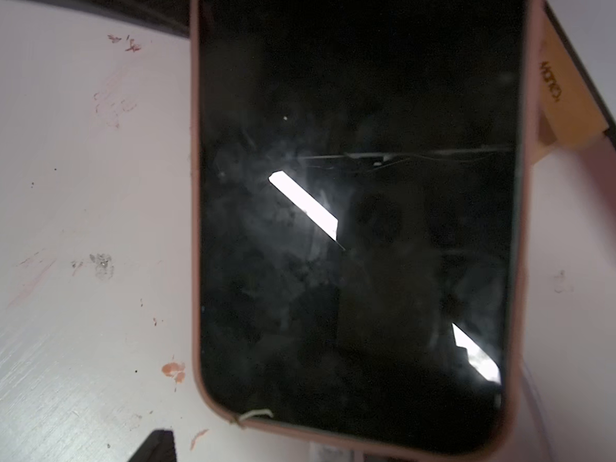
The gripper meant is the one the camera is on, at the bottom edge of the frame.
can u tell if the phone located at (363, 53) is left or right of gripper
Pretty sure it's right.
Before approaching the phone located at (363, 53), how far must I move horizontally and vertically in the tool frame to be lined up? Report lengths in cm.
Go 1.9 centimetres to the right and 8.9 centimetres up.
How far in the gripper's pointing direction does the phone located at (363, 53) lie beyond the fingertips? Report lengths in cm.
1.8 centimetres or so.
